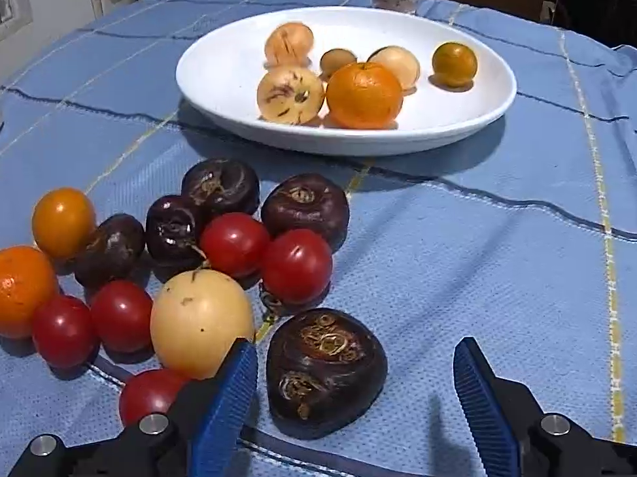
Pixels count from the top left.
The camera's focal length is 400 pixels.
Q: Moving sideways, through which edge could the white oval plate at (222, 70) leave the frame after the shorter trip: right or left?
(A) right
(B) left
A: (B)
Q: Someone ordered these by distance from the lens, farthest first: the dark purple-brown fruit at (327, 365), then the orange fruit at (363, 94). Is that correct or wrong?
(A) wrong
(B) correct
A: (A)
